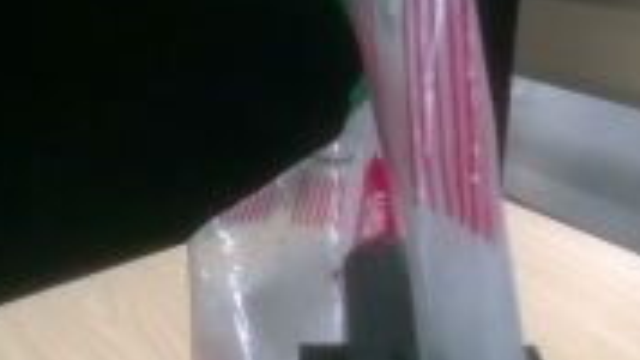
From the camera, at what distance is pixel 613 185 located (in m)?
2.26

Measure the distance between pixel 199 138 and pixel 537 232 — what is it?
1.451 ft

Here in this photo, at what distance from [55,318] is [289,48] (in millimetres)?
507

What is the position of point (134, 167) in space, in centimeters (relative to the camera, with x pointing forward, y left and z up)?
(89.2, 20.9, 1.3)

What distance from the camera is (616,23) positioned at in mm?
1845

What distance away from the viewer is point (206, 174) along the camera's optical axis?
0.95 metres

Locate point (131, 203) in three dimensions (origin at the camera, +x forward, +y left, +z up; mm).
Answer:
(902, 216, -28)

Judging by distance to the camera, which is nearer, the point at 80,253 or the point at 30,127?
the point at 30,127

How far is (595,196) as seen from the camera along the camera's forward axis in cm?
221.0

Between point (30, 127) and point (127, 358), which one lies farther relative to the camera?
point (30, 127)

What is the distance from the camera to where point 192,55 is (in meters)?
0.89

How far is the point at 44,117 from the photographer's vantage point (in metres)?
0.82

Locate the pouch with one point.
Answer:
[436, 120]

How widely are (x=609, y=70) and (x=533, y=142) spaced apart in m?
0.73

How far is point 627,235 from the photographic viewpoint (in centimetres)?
199.5

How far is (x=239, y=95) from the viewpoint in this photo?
0.94 meters

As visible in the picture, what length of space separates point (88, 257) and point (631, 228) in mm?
1574
